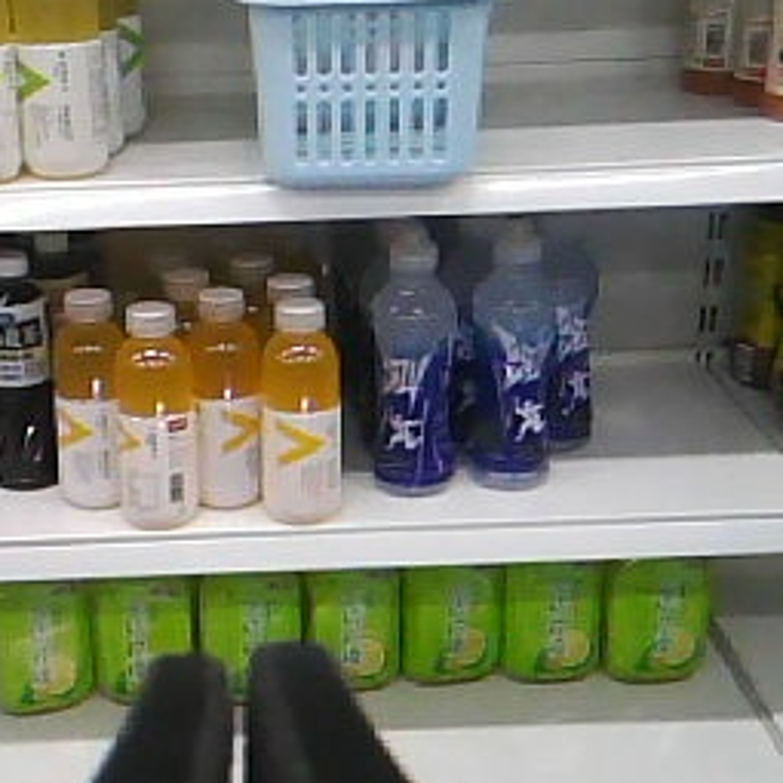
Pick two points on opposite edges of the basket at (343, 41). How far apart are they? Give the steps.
Real size ≈ 16.2 cm
Opposite edges: (252, 46), (485, 35)
Size in the image = √((485 - 252)² + (46 - 35)²) = 233 px
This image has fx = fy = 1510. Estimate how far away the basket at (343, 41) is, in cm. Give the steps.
Distance from the camera = focal length × real size / size in the image = 1510 × 16.2 / 233 = 105.0 cm
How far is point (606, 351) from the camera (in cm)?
157.2
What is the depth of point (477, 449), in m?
1.301
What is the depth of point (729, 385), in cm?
149.1
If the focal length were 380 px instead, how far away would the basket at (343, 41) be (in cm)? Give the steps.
Distance from the camera = focal length × real size / size in the image = 380 × 16.2 / 233 = 26.4 cm
